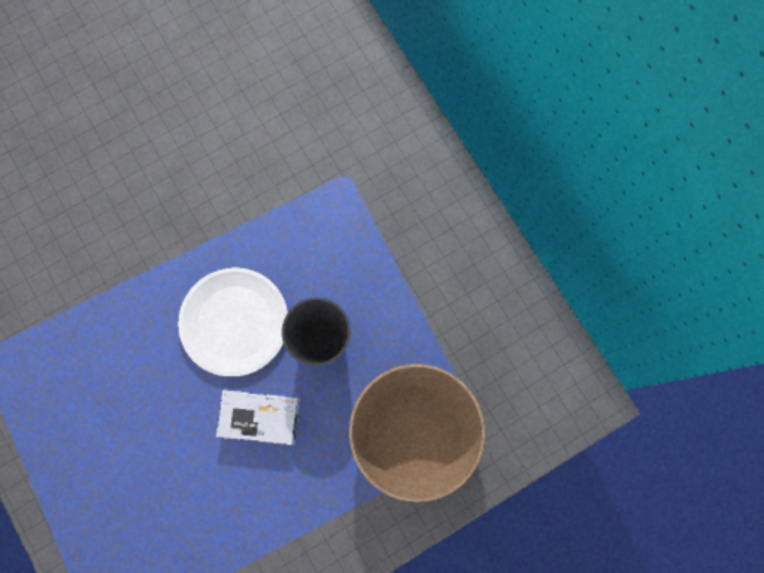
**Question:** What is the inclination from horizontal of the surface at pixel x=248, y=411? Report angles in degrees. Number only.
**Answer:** 0

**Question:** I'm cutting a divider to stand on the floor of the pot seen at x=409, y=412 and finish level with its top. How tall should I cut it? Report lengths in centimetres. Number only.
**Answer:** 8.9

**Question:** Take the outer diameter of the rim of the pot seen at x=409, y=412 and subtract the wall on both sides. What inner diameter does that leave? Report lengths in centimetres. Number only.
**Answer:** 14.0

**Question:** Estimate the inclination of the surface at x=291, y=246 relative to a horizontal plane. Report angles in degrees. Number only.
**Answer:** 0

